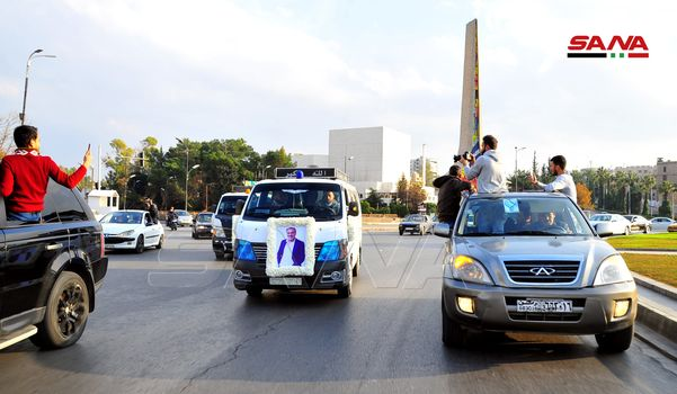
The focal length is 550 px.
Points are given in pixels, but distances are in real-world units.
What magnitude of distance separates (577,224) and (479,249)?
1577mm

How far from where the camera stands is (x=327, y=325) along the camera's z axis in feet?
22.9

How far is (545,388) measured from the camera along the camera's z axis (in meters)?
4.50

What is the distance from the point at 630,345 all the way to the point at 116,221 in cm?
1695

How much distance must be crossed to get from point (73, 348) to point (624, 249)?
17.6 meters

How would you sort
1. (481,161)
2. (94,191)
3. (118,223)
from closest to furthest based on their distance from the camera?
(481,161), (118,223), (94,191)

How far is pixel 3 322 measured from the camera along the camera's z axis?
15.1 ft

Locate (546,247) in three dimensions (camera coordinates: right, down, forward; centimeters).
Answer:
(208, 50, 548)

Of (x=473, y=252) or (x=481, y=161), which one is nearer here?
(x=473, y=252)

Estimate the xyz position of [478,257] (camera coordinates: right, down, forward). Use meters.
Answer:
(1.37, 0.59, 5.39)

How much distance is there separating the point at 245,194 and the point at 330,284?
10.1 meters

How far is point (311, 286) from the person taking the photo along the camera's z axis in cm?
840

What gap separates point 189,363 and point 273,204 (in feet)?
14.4

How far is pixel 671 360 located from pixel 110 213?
1802 centimetres

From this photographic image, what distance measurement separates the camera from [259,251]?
841 cm

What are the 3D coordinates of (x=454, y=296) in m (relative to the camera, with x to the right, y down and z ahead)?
(1.13, 0.97, 5.34)

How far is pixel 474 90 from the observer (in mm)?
26875

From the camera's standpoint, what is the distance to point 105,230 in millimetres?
17562

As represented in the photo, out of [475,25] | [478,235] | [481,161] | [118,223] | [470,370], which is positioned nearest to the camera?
[470,370]

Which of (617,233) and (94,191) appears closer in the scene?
(617,233)

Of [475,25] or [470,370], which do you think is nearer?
[470,370]

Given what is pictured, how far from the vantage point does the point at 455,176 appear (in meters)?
8.99

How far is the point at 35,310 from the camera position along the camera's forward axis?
511 centimetres
